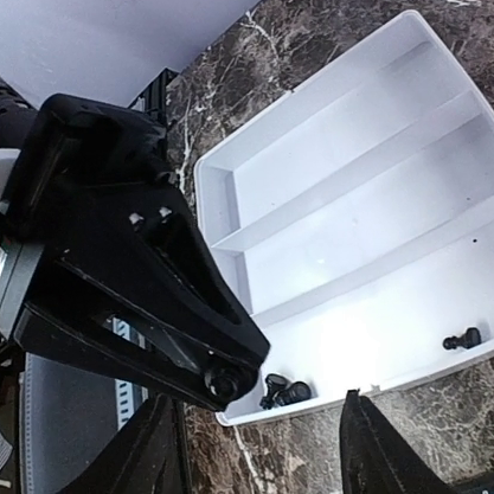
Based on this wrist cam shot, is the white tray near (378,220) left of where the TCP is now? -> nope
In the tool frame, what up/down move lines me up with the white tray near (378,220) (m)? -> It's 0.049 m down in the gripper's frame.
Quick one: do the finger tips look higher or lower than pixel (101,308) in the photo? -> In the photo, the finger tips appear lower than pixel (101,308).
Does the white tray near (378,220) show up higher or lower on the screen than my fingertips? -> In the photo, the white tray near (378,220) appears higher than the fingertips.
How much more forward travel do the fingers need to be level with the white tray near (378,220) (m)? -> About 0.206 m, forward only.
